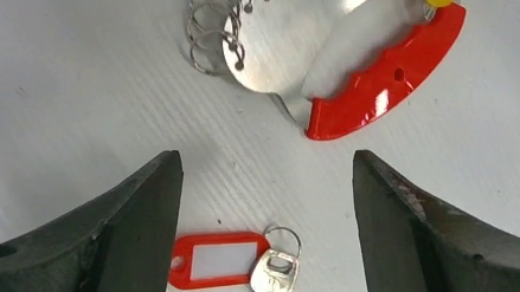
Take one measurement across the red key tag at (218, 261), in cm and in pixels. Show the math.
Real size ≈ 2.2 cm
Endpoints: (217, 233), (220, 285)
Size in pixels = √((220 - 217)² + (285 - 233)²) = 52 px
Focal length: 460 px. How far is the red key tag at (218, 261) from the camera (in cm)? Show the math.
Distance = focal length × real size / size in pixels = 460 × 2.2 / 52 = 19.5 cm
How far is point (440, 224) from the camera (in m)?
0.09
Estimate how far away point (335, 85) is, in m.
0.23
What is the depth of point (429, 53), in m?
0.24
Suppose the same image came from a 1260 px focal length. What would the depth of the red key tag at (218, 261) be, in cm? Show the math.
Distance = focal length × real size / size in pixels = 1260 × 2.2 / 52 = 53.3 cm
